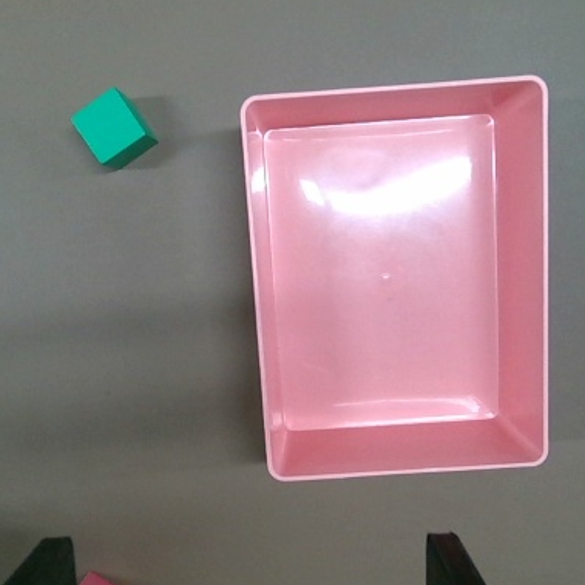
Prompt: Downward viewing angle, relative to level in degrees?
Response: around 84 deg

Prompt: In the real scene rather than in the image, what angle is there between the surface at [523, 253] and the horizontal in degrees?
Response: around 85 deg

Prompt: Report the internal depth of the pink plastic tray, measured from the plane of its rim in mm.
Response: around 89 millimetres

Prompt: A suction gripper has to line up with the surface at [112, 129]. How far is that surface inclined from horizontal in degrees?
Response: around 1 deg

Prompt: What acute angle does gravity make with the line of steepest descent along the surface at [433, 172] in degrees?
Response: around 89 deg

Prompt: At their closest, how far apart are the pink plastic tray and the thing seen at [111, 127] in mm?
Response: around 84 millimetres

